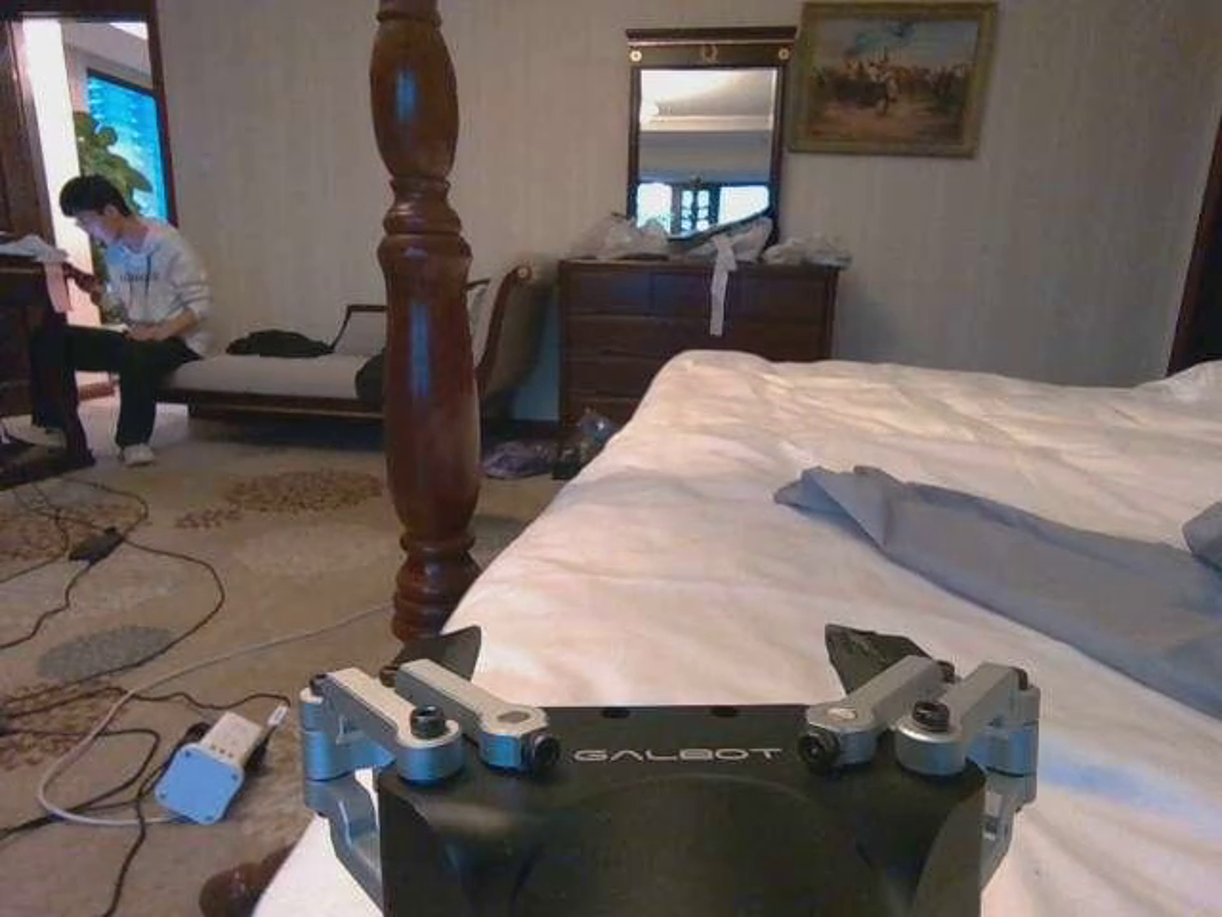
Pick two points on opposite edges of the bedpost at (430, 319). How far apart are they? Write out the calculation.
True size ≈ 7.8 cm
Edge pixels: (386, 322), (468, 318)
Size in pixels = √((468 − 386)² + (322 − 318)²) = 82 px
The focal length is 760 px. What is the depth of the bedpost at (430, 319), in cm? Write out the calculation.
Distance from the camera = focal length × true size / size in pixels = 760 × 7.8 / 82 = 72.3 cm
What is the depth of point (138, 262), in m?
3.194
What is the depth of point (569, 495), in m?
0.666
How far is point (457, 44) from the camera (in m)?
3.507
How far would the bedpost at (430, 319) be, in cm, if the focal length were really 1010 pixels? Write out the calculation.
Distance from the camera = focal length × true size / size in pixels = 1010 × 7.8 / 82 = 96.1 cm
